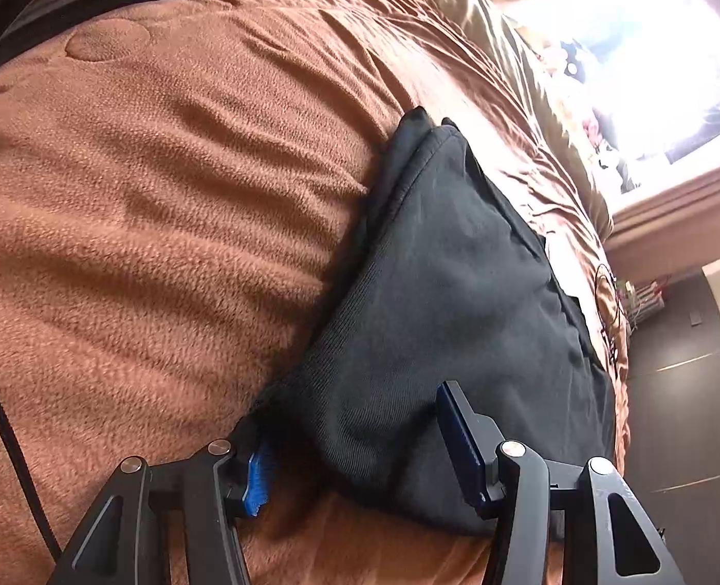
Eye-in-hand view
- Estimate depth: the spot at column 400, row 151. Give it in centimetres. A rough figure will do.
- 19 cm
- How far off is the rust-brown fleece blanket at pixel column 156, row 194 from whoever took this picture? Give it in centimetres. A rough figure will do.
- 9 cm
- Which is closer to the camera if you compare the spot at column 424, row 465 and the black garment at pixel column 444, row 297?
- The spot at column 424, row 465
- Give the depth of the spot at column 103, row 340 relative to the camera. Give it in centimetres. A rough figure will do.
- 7 cm
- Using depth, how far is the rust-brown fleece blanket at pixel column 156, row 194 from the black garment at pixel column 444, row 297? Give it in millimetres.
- 134 mm
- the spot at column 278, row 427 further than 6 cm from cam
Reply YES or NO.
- YES
